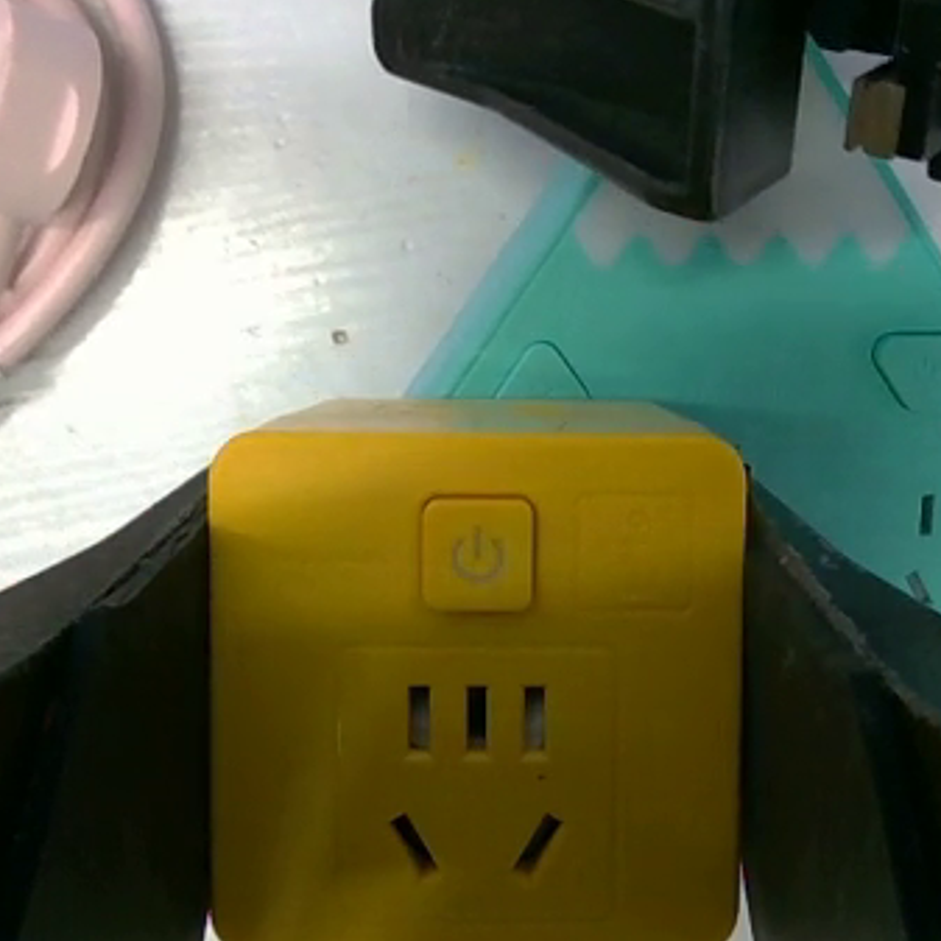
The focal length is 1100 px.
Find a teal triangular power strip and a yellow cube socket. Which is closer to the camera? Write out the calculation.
Teal triangular power strip: at (805, 325), depth: about 18.9 cm
Yellow cube socket: at (476, 598), depth: about 11.4 cm
Comparison: 11.4 < 18.9
Closer: yellow cube socket
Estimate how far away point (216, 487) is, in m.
0.116
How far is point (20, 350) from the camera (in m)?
0.197
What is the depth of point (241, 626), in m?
0.114
